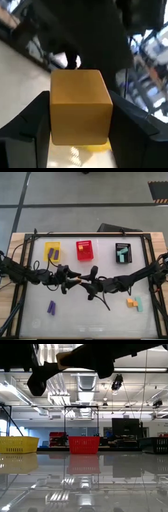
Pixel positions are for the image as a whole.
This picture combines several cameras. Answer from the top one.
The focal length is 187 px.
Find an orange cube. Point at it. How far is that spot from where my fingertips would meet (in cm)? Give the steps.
Where the fingertips would meet: at (82, 102), depth ~ 10.9 cm
Orange cube: at (78, 105), depth ~ 8.1 cm
Ahead = object depth - fingertip depth = 8.1 - 10.9 = -2.8 cm
Right of the fingertips ~ -0.4 cm
Down from the fingertips ~ -0.3 cm
Total distance = sqrt(ahead**2 + right**2 + down**2) = sqrt((-2.8)**2 + (-0.4)**2 + (-0.3)**2) = 2.8 cm
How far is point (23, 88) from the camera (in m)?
0.422
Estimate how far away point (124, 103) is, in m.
0.089
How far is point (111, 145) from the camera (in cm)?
9.2
